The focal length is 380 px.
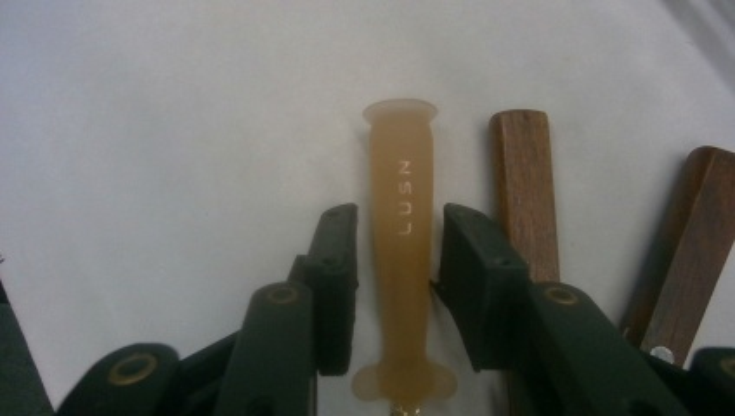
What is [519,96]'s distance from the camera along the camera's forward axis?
4.72 inches

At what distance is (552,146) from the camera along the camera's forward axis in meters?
0.117

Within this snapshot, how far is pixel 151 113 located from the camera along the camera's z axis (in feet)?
0.403

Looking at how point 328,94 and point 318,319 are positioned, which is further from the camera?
point 328,94

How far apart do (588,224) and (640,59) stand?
0.057 metres

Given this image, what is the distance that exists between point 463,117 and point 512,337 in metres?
0.072

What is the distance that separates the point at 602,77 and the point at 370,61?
7.5cm

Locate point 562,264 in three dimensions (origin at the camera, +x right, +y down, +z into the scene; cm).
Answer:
(5.8, 1.7, 11.2)

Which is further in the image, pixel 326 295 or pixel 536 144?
pixel 536 144

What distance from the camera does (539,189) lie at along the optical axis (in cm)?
10.6

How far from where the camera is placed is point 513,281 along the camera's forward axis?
0.069 metres

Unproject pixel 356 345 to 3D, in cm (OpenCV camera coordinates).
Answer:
(-0.3, 4.0, 11.0)

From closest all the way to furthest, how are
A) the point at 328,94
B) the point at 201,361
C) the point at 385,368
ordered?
the point at 201,361 < the point at 385,368 < the point at 328,94

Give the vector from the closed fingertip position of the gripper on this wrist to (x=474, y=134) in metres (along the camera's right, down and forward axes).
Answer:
(0.025, -0.030, 0.006)

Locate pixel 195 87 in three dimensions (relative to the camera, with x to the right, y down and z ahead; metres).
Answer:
(-0.057, -0.040, 0.124)

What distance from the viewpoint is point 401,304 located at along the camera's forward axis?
0.103m

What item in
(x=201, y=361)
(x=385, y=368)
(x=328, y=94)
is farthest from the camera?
(x=328, y=94)

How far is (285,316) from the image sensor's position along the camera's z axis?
63 millimetres

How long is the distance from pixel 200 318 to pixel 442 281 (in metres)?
0.073

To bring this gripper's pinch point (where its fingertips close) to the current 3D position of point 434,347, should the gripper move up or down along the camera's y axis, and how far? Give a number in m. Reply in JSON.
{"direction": "down", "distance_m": 0.034}

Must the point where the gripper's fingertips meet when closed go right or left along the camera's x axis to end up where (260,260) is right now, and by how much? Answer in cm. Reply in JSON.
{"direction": "left", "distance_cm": 4.1}

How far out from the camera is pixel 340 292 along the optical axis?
0.071m

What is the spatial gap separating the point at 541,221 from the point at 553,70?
2.05 inches

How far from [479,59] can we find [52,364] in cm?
16.2

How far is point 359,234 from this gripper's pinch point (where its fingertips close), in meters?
0.011

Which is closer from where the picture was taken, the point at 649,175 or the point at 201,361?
the point at 201,361

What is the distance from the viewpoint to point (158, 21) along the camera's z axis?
5.03 inches
